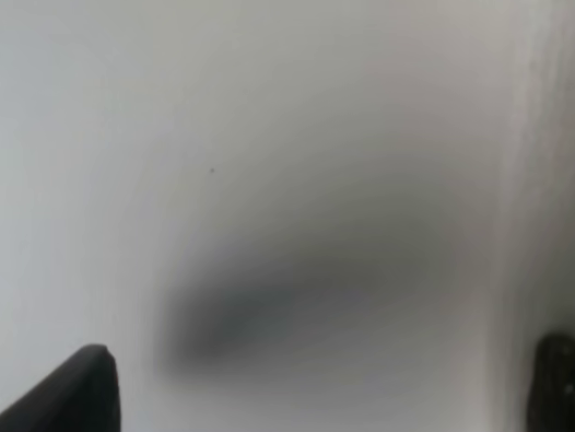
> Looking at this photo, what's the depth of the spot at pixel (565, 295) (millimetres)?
The spot at pixel (565, 295) sits about 118 millimetres away.
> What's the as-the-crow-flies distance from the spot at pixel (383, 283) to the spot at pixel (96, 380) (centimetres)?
Best guess: 5.5 centimetres.
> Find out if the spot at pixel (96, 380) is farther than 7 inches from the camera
no
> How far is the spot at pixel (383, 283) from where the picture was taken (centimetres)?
The depth is 12.7 centimetres.
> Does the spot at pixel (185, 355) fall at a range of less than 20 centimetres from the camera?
yes
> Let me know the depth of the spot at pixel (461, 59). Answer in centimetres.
Estimated at 11.8 centimetres.
